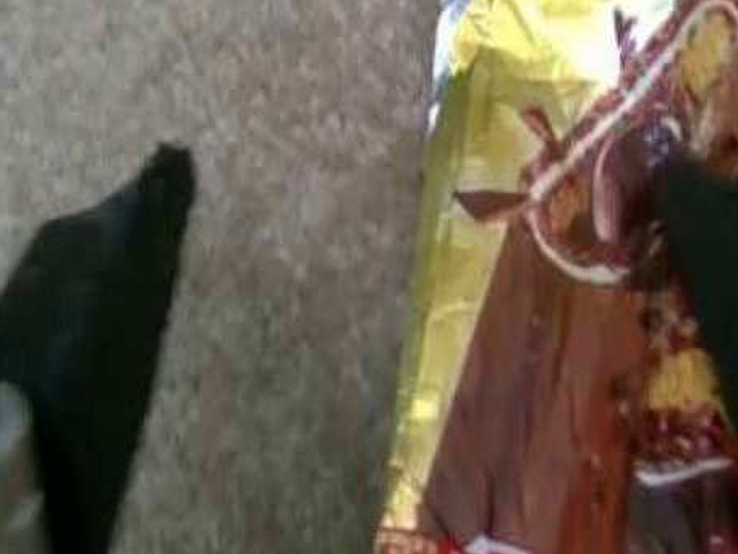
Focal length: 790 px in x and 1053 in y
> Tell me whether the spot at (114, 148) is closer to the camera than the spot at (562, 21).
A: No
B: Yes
A
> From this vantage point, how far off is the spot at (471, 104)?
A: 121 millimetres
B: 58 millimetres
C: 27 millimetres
A
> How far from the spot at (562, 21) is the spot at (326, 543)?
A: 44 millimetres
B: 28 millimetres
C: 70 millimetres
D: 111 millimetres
C
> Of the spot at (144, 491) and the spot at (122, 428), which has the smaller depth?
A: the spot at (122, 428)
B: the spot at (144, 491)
A
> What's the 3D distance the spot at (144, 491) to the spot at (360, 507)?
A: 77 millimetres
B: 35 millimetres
B
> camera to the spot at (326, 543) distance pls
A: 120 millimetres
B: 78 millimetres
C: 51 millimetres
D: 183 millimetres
A
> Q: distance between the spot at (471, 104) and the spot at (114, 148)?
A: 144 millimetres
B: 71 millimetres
B
